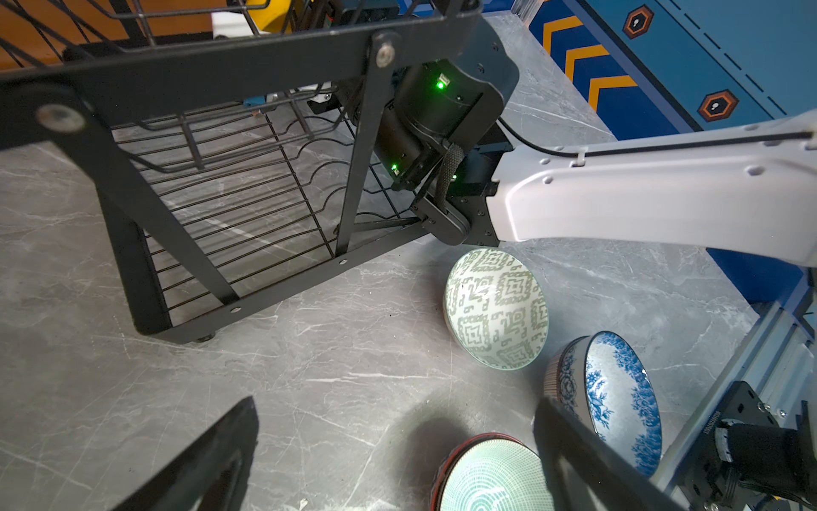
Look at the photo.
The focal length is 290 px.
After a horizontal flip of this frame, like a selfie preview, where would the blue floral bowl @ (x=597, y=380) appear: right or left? left
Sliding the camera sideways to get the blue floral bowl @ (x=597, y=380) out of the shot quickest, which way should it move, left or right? left
